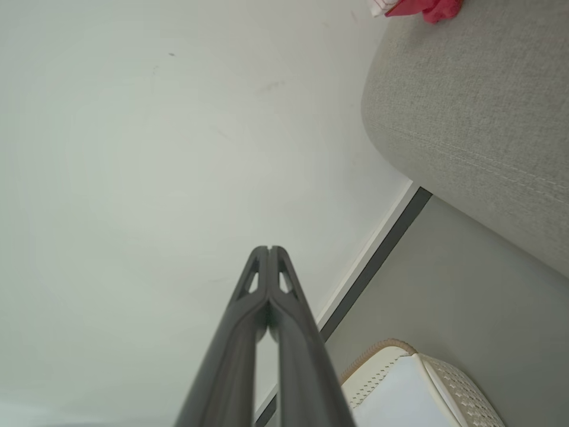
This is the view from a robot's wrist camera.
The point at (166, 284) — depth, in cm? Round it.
65 cm

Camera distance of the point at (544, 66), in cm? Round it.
17 cm

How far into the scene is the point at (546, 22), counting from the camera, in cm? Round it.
17 cm

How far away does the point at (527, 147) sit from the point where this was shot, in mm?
183 mm

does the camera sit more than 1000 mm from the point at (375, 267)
No

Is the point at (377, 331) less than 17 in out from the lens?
No

